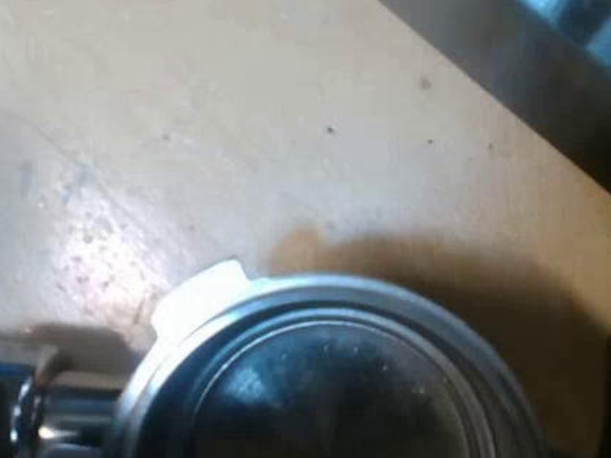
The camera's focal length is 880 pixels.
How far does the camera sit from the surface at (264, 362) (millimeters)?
about 119 millimeters
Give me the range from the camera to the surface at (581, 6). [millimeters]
about 96 millimeters
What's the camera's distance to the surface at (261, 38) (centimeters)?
about 15.4 centimeters
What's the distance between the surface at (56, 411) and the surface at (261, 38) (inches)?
about 2.8 inches
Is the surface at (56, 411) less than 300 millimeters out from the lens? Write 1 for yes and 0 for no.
1
